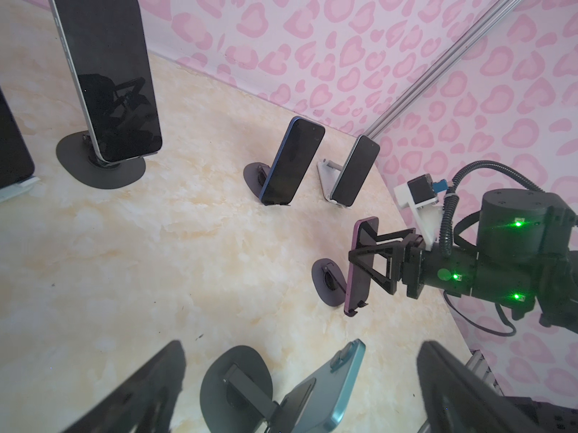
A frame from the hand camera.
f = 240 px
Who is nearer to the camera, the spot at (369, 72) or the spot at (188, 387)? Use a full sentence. The spot at (369, 72) and the spot at (188, 387) differ in depth, and the closer of them is the spot at (188, 387).
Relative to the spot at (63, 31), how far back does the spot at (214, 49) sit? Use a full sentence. How much farther the spot at (214, 49) is than the spot at (63, 31) from the camera: 12.3 inches.
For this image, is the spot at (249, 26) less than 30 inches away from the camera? yes
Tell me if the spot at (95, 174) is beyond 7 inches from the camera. yes
